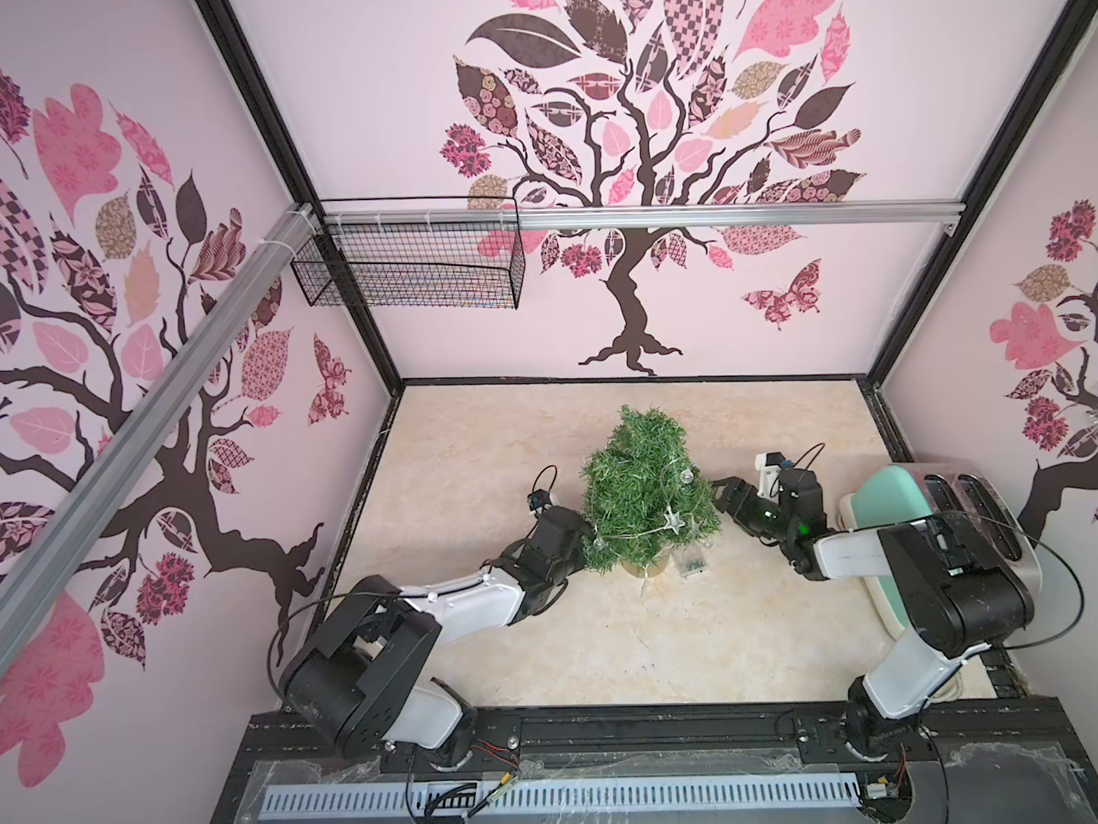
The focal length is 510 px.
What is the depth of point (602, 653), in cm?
83.8
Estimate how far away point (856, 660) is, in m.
0.83
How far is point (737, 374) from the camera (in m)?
1.27
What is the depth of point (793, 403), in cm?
119.0
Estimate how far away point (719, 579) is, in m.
0.92
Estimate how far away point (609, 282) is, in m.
1.09
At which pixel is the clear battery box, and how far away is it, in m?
(693, 562), 0.930 m
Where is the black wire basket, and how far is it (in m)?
(481, 266), 0.817 m
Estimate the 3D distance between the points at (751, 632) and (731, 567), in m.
0.12
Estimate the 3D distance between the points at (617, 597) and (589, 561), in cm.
17.4
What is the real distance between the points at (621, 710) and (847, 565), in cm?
41.2
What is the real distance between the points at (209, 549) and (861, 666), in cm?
99.0
